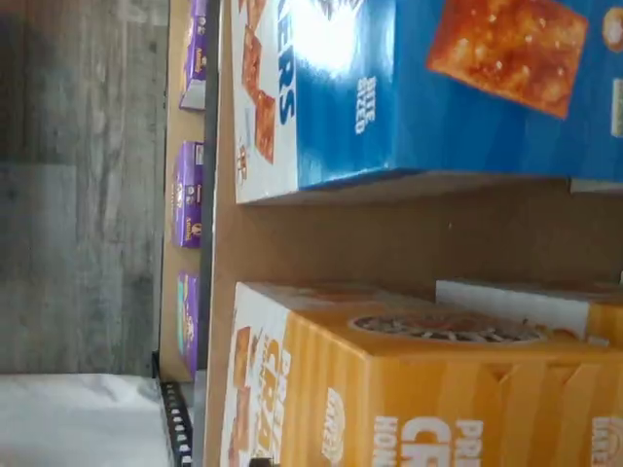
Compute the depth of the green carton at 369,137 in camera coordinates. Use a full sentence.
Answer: I don't see any green carton in this image.
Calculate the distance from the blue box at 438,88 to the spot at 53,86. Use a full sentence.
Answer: The Euclidean distance from the blue box at 438,88 to the spot at 53,86 measures 0.983 meters.
